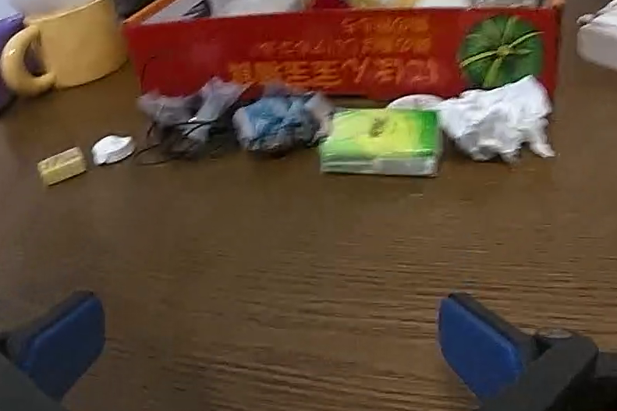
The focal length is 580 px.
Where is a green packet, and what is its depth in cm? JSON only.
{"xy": [382, 143], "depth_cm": 32.0}
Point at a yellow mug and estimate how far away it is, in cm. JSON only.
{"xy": [70, 54], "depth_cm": 53.5}
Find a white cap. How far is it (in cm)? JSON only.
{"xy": [114, 151], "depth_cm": 39.4}
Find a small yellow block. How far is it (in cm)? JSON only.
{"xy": [59, 164], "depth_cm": 38.6}
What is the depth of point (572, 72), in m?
0.40
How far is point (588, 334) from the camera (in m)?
0.20
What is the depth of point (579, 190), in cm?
28.1
